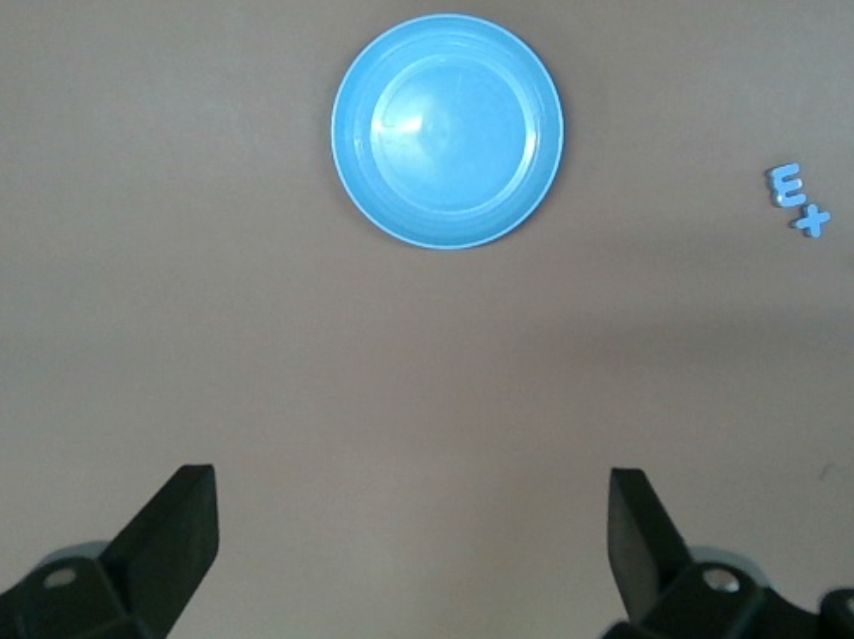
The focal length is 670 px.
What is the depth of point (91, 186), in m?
0.611
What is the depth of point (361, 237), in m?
0.609
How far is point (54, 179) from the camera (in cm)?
61.2
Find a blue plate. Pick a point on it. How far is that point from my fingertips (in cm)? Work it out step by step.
Where the fingertips would meet: at (412, 506), depth ≈ 16.4 cm
Blue plate: at (445, 131), depth ≈ 58.7 cm
Forward = object depth − fingertip depth = 58.7 − 16.4 = 42.3 cm
Right of the fingertips ≈ 0.3 cm
Down from the fingertips ≈ -17.1 cm
Distance = √(forward² + right² + down²) = √(42.3² + 0.3² + (-17.1)²) = 45.6 cm
